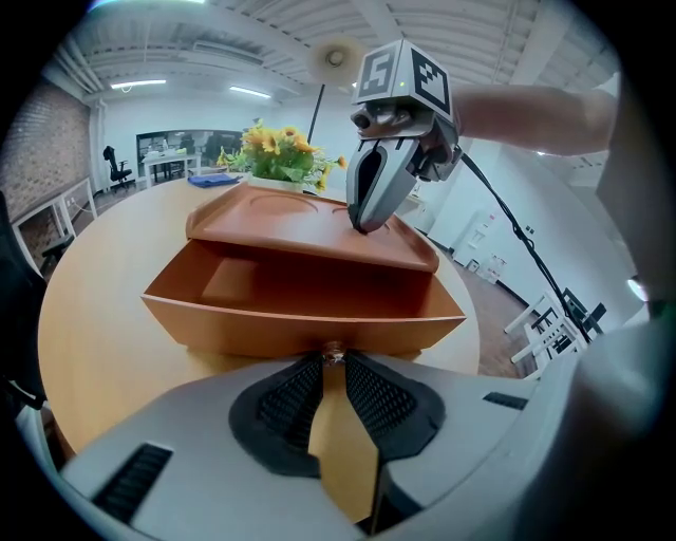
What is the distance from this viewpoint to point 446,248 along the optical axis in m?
2.838

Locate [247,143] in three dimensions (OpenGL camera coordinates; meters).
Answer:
(-0.157, 0.216, -0.216)

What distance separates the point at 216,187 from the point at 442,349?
0.618 metres

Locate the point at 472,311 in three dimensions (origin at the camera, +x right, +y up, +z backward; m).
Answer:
(0.226, -0.076, -0.214)

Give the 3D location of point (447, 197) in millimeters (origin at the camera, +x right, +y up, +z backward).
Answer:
(2119, 1331, -2582)

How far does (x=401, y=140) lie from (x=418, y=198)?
297.7cm

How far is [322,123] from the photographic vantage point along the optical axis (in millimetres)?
3136

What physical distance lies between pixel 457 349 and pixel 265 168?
38.9 centimetres

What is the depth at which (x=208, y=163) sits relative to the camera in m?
3.375

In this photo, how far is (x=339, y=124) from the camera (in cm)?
297.5

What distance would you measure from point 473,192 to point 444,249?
1220 millimetres

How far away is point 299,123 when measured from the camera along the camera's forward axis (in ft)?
11.090

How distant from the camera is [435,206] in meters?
2.765

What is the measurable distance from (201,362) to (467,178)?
3.568 metres

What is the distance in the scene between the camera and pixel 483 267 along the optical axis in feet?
7.959

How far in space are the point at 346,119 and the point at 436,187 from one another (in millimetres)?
2490

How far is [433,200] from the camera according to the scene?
274.2 centimetres

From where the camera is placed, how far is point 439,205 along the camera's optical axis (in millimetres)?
2713
